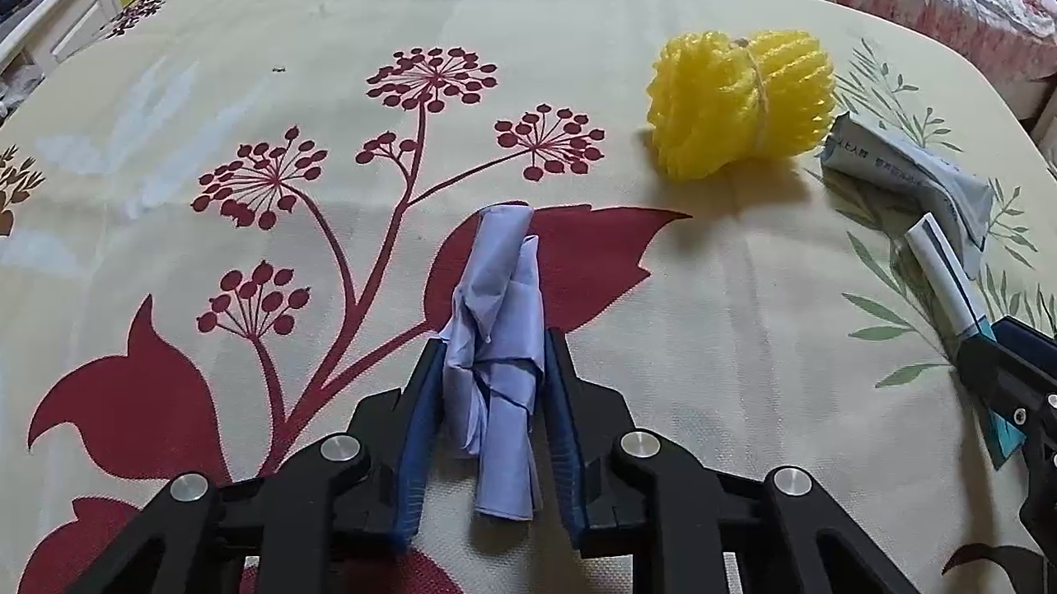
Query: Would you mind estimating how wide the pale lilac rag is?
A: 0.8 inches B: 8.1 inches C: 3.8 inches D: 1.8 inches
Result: A
